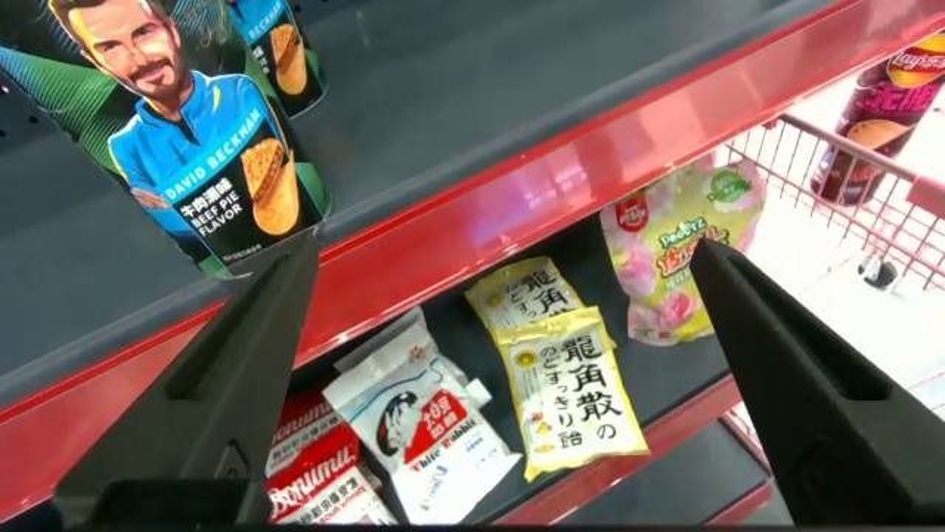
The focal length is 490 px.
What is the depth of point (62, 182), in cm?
31.6
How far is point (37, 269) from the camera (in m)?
0.244
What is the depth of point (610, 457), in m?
0.523
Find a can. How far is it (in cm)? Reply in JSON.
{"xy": [139, 71], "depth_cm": 14.5}
